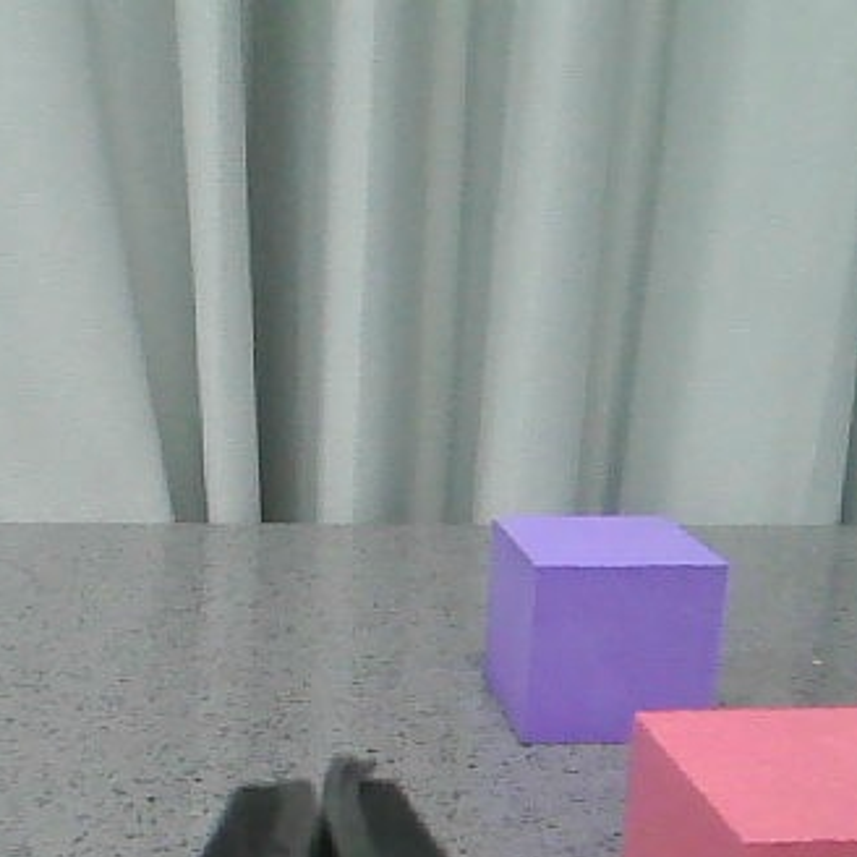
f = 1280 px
In this image, is the purple cube narrower than 20 centimetres? Reply YES or NO. YES
The purple cube — depth? No need to be exact. Write numbers in words. forty centimetres
